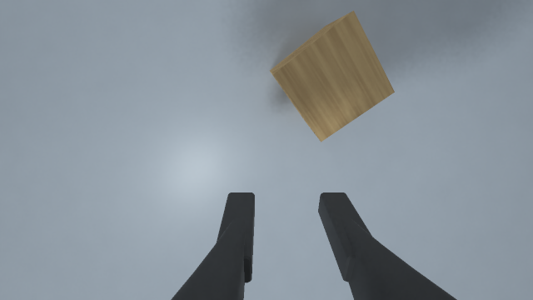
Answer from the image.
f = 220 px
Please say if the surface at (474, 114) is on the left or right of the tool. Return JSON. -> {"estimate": "right"}
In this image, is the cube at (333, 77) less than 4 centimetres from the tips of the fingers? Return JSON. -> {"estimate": false}
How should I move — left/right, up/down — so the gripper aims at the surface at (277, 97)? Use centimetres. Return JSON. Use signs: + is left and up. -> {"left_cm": 0.0, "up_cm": 3.0}
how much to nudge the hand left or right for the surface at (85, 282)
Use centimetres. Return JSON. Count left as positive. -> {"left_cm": 15.3}
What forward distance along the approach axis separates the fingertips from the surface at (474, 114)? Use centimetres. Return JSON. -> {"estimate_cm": 5.8}
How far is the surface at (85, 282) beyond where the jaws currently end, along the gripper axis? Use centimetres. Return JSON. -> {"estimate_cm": 5.3}
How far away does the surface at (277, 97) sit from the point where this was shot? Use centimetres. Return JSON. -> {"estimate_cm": 12.3}
